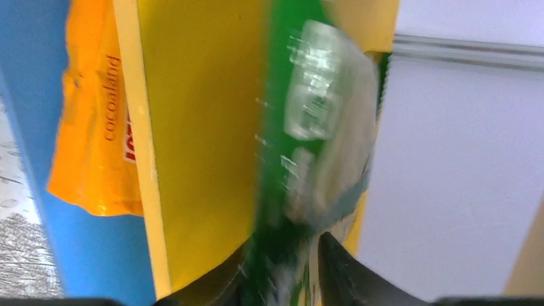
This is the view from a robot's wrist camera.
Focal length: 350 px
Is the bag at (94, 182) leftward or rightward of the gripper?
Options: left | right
left

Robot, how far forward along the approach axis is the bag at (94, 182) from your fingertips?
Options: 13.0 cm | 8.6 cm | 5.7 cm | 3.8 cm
3.8 cm

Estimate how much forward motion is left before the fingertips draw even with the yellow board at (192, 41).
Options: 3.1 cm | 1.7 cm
3.1 cm

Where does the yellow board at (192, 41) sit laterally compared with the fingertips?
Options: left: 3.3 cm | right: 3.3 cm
left: 3.3 cm

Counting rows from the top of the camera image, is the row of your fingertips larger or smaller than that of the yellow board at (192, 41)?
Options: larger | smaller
larger

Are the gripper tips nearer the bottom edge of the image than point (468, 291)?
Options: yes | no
no

